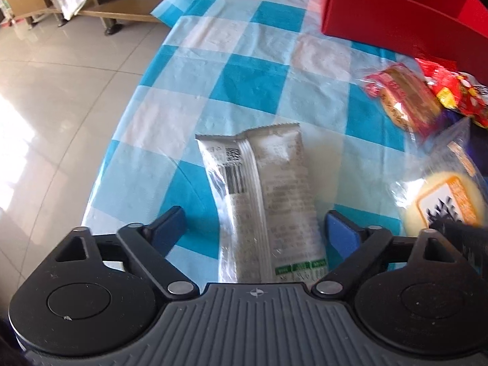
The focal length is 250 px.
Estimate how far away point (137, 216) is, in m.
0.155
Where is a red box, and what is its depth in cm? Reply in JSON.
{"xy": [377, 0], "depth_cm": 18.5}
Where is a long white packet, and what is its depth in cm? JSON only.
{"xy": [271, 240], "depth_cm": 12.9}
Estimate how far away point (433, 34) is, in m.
0.197
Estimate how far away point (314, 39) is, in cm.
23.6
